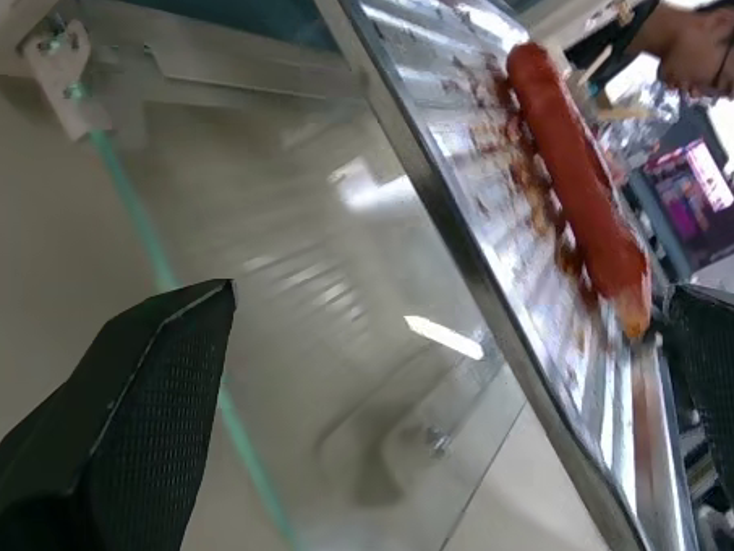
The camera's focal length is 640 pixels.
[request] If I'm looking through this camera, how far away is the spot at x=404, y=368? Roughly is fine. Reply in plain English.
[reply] The distance from the camera to the spot at x=404, y=368 is 26 centimetres.
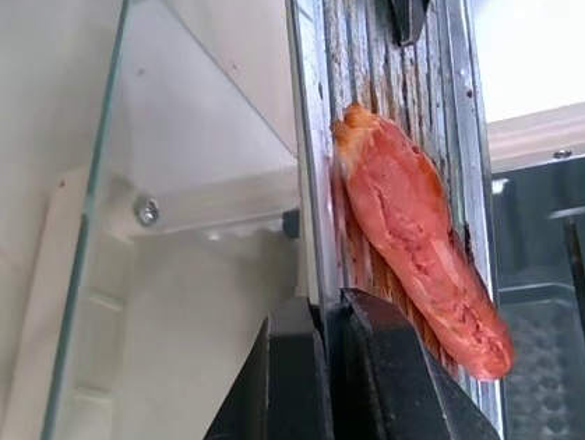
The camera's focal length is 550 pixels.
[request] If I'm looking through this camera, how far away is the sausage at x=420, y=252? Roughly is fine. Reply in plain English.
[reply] The distance from the camera to the sausage at x=420, y=252 is 12 centimetres.
